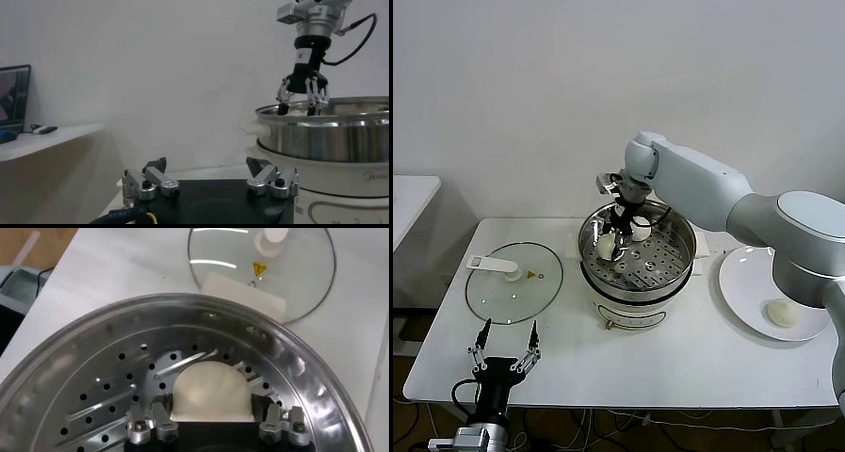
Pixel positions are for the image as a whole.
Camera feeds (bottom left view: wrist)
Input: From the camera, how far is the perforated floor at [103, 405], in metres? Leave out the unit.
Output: 0.241
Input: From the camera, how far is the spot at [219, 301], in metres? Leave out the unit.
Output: 0.198
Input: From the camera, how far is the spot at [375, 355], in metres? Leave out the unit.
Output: 0.410
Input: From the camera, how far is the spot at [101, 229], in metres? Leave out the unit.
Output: 0.465
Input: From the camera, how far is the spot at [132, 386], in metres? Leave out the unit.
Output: 0.247
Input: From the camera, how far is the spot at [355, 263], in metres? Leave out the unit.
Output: 0.456
